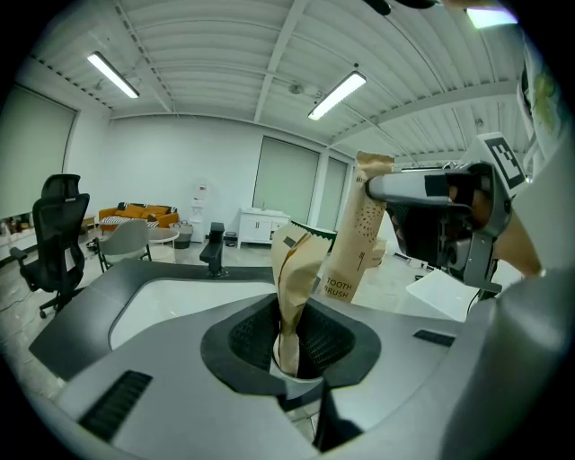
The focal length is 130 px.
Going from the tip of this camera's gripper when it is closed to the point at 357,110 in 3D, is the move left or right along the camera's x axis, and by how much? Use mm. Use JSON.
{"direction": "right", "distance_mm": 1295}

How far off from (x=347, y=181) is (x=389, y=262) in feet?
9.593

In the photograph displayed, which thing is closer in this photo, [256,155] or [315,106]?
[315,106]

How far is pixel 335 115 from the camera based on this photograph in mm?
2333

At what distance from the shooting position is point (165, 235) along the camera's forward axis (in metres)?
1.632

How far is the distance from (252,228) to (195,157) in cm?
223.0

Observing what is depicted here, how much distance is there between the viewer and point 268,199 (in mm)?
3553

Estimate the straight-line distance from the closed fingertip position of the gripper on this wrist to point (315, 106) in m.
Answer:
2.765

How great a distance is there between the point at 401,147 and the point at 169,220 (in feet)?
18.473

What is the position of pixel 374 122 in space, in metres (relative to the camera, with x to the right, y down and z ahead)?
(1.677, -2.134, 2.041)

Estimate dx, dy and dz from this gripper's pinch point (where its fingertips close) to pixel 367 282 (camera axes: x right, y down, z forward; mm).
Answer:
(1440, 942, 2131)

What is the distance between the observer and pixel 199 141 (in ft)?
8.381

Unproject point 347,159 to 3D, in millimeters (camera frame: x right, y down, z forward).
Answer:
(1897, -2327, 4043)

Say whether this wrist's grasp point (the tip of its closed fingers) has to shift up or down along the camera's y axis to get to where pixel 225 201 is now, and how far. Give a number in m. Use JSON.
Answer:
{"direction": "up", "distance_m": 0.733}

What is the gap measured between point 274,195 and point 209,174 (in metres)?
1.714

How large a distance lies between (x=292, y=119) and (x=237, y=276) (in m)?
3.678

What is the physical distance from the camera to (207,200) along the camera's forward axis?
110.72 inches

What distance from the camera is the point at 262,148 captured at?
3.190 meters

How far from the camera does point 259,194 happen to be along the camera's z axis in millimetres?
3427

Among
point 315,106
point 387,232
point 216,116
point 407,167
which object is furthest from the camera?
point 387,232

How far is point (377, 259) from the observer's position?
3136 mm

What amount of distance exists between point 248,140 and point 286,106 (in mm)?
1238

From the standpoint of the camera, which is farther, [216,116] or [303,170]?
[303,170]

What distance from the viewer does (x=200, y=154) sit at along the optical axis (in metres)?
2.650

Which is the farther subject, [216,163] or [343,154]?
[343,154]

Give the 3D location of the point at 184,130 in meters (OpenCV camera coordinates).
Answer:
(-2.533, -2.373, 2.344)

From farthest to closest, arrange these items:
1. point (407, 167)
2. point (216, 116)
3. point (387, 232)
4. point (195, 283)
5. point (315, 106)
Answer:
point (387, 232) > point (407, 167) > point (216, 116) > point (315, 106) > point (195, 283)
